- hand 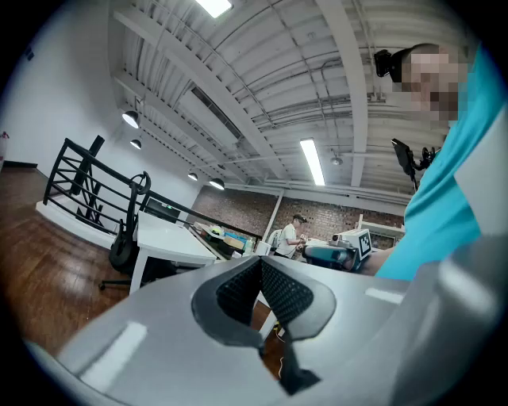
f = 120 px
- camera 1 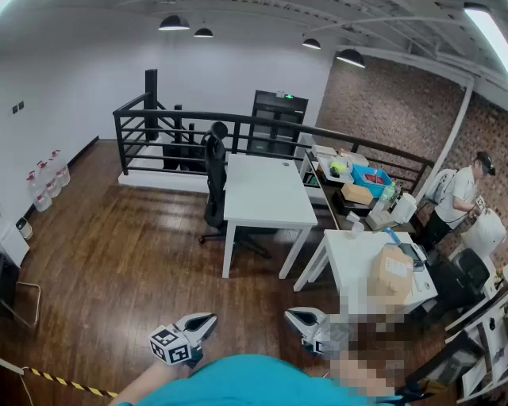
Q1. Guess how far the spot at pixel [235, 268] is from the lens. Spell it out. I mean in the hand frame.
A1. Eight centimetres

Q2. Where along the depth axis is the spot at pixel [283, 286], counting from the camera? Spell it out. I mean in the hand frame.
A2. Eight centimetres

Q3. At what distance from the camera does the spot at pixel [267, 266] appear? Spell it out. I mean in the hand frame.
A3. Nine centimetres

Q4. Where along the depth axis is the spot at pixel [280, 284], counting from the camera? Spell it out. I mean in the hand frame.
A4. Eight centimetres

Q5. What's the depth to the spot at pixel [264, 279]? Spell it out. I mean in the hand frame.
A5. Ten centimetres

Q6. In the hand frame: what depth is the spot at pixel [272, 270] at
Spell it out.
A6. Nine centimetres

